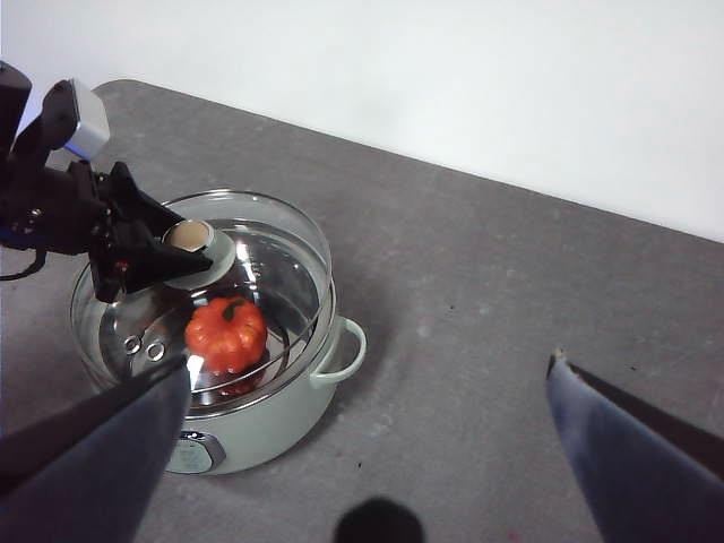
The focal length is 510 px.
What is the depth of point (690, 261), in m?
0.743
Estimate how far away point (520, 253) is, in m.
0.743
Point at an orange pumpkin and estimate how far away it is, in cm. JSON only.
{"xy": [225, 335], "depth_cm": 49.8}
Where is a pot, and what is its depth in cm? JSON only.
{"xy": [270, 423], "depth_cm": 45.3}
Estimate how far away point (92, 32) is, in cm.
96.2
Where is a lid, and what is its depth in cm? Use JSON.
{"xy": [259, 272], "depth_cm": 57.4}
